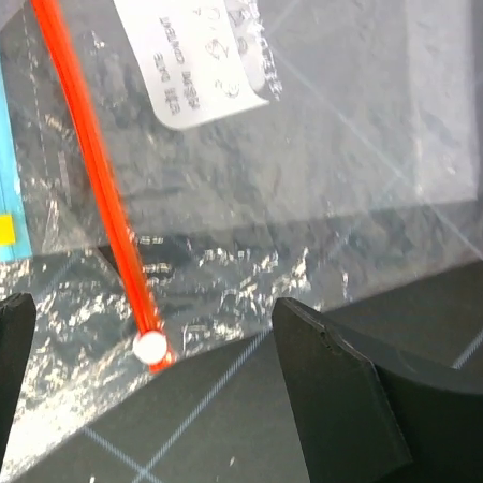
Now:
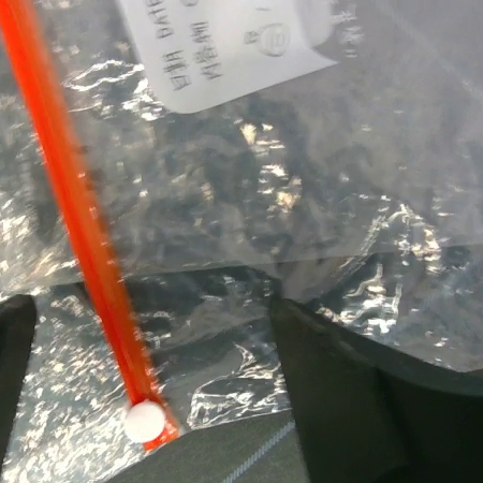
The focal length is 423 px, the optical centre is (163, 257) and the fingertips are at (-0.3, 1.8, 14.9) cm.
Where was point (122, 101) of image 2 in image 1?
[136, 120]
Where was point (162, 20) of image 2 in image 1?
[163, 69]
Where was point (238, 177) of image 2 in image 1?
[211, 172]
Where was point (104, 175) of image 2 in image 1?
[123, 167]
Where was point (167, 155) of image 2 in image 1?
[164, 157]
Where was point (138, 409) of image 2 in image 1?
[146, 338]
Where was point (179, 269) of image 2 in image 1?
[174, 234]
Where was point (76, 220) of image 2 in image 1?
[105, 198]
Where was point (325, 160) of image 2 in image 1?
[264, 161]
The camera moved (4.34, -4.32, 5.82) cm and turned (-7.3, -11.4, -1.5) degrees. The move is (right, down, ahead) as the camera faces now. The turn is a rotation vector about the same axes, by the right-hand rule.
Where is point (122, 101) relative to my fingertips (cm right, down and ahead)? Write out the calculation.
In image 1: (136, 120)
Lens distortion: small
Without the rotation = (136, 120) rotated by (7.3, 11.4, 1.5) degrees = (226, 56)
Shift in x = 226 - 122 = 104 px
Pixels from centre = 226 - 163 = 63 px
Depth = (focal length × move right - pixels from centre × move ahead) / shift = (423 × 4.34 - 63 × 5.82) / 104 = (1835.82 - 366.66) / 104 = 1469.16 / 104 = 14.1 cm
Right of the camera = (x - centre x) × depth / focal length = (122 - 163) × 14.1 / 423 = -1.4 cm
Down from the camera = (y - centre y) × depth / focal length = (101 - 257) × 14.1 / 423 = -5.2 cm
Offset = (right, down, depth) - fingertips = (-1.4, -5.2, 14.1) - (-0.3, 1.8, 14.9) = (-1.1, -7.0, -0.8) cm
Between the fingers? no
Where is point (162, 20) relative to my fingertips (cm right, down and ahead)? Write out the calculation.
In image 1: (163, 69)
Lens distortion: small
Without the rotation = (163, 69) rotated by (7.3, 11.4, 1.5) degrees = (258, -4)
Shift in x = 258 - 162 = 96 px
Pixels from centre = 258 - 163 = 95 px
Depth = (focal length × move right - pixels from centre × move ahead) / shift = (423 × 4.34 - 95 × 5.82) / 96 = (1835.82 - 552.9) / 96 = 1282.92 / 96 = 13.4 cm
Right of the camera = (x - centre x) × depth / focal length = (162 - 163) × 13.4 / 423 = 0.0 cm
Down from the camera = (y - centre y) × depth / focal length = (20 - 257) × 13.4 / 423 = -7.5 cm
Offset = (right, down, depth) - fingertips = (0.0, -7.5, 13.4) - (-0.3, 1.8, 14.9) = (0.3, -9.3, -1.5) cm
Between the fingers? no
